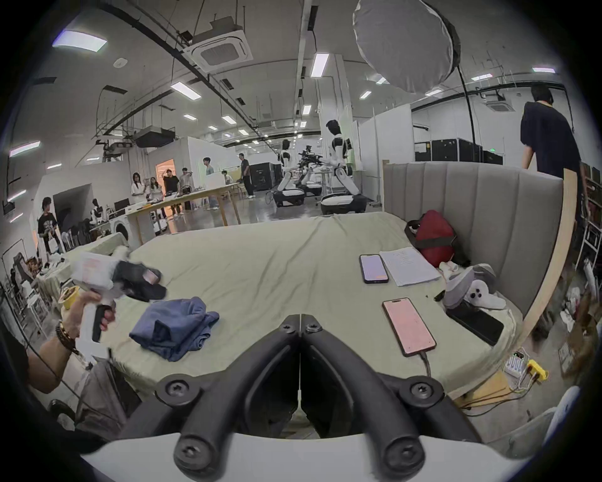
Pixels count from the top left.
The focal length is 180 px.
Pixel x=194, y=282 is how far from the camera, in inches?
~22.6 inches
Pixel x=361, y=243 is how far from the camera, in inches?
~29.0 inches
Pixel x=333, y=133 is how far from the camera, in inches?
~92.2 inches
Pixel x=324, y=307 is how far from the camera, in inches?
~16.8 inches
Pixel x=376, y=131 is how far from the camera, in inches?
~108.7 inches
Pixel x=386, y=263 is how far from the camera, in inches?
~22.0 inches
